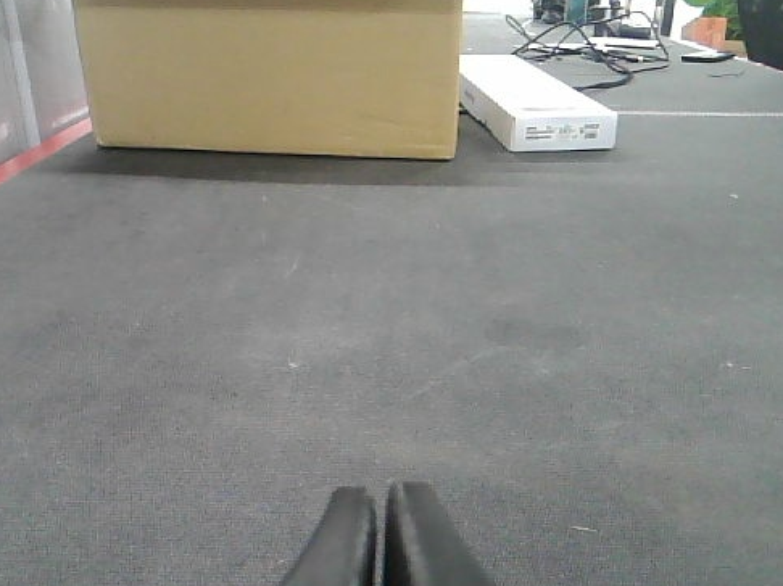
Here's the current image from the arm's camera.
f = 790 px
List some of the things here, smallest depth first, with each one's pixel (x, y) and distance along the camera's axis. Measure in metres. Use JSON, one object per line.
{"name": "white box", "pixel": [526, 108], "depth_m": 1.068}
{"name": "black cable", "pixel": [625, 66], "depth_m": 1.768}

